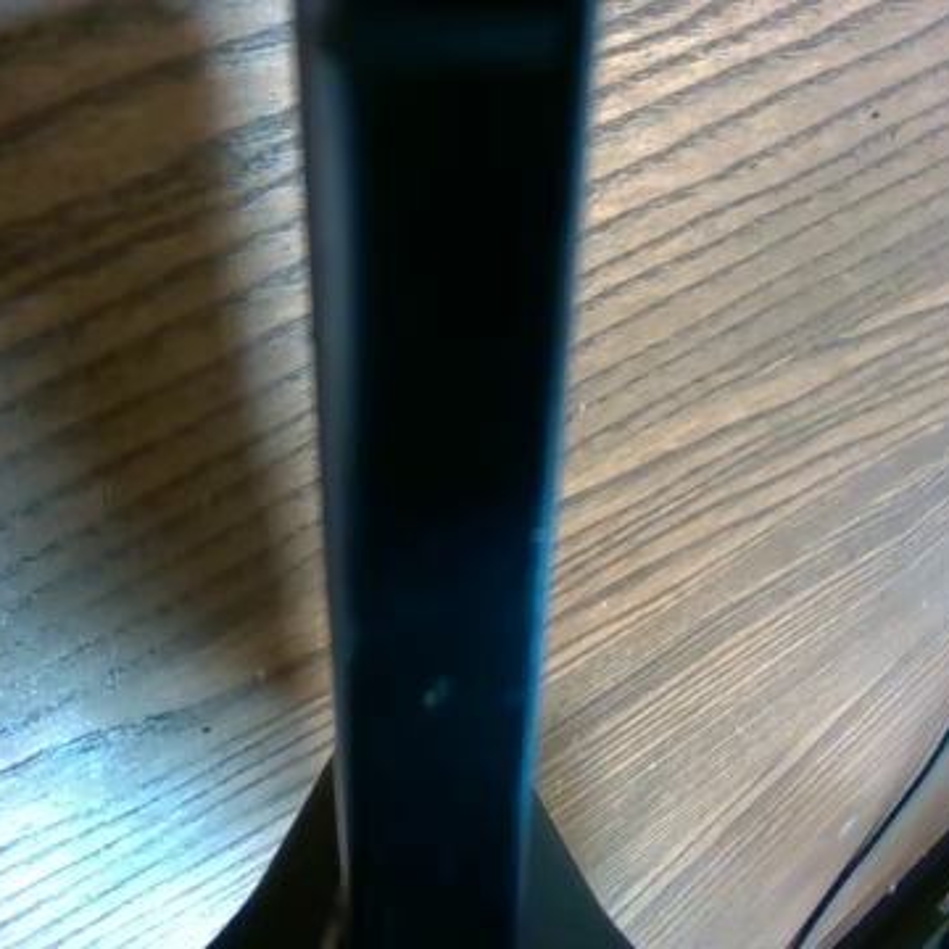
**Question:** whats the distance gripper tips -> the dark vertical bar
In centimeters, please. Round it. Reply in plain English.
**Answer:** I estimate 8cm.

